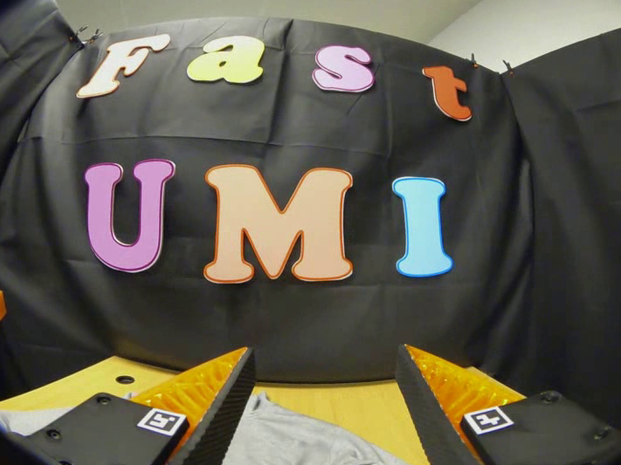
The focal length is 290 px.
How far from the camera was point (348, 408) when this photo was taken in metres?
0.529

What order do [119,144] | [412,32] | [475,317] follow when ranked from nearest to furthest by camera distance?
[119,144]
[475,317]
[412,32]

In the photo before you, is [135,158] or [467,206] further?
[467,206]

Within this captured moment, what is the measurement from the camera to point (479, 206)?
0.791m

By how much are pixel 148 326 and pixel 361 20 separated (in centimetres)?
291.2

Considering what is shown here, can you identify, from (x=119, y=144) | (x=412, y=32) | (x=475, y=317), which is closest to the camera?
(x=119, y=144)

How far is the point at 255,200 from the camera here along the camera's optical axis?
69.9cm

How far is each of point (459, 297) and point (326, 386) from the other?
473 mm

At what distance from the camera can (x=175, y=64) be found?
65.8 cm

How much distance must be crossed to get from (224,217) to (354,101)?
566 millimetres

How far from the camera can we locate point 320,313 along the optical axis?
0.689 metres

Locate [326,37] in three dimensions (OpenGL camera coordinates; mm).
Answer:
(44, 867, -846)

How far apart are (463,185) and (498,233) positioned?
21.4 centimetres

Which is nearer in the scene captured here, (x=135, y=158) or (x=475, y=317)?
(x=135, y=158)

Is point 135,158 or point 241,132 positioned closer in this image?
point 135,158

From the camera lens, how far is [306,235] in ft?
2.320

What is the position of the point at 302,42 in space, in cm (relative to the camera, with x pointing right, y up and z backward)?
(-4.6, 80.7, -82.5)

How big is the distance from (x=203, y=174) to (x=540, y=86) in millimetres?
1350

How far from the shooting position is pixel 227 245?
678 mm

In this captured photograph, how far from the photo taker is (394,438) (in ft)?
1.279

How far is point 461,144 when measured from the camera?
83.0cm

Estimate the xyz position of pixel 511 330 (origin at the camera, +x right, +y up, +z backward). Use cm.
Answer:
(66.3, -37.5, -70.7)

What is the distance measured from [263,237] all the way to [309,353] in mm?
364
